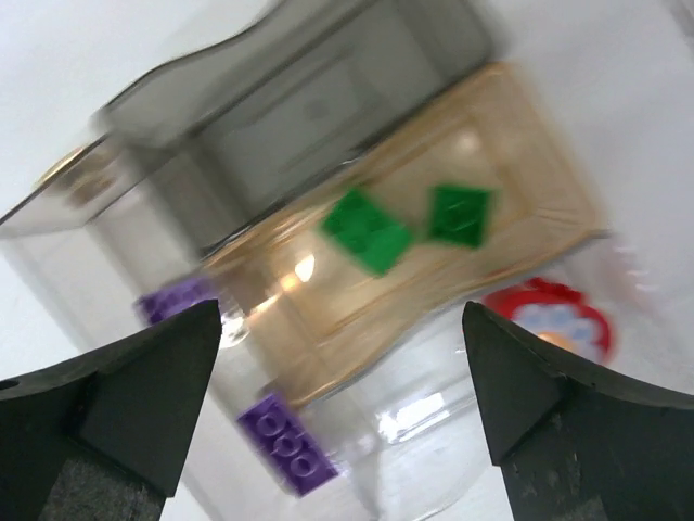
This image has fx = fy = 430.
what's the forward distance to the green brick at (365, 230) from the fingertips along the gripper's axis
7.6 cm.
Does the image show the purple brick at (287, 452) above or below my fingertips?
Below.
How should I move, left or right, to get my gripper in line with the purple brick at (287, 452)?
Left.
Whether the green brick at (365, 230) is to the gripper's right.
Yes.
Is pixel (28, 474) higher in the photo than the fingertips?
No.
